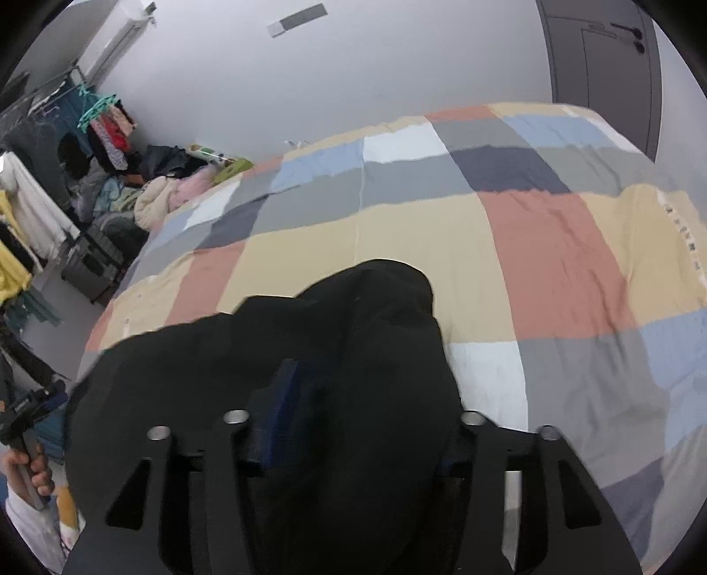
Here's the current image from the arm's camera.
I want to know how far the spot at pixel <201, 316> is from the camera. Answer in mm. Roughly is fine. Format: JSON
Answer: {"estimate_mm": 429}
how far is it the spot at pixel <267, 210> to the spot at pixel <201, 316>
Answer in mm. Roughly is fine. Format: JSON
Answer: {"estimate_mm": 262}
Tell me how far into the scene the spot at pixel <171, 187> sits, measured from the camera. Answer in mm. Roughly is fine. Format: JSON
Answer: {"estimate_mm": 1340}
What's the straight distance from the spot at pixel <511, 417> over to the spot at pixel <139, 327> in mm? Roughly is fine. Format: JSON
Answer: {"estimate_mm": 723}
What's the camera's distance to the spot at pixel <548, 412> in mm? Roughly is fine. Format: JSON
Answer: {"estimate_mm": 174}
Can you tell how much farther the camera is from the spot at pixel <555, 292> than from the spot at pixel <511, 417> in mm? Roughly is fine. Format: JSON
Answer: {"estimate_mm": 44}
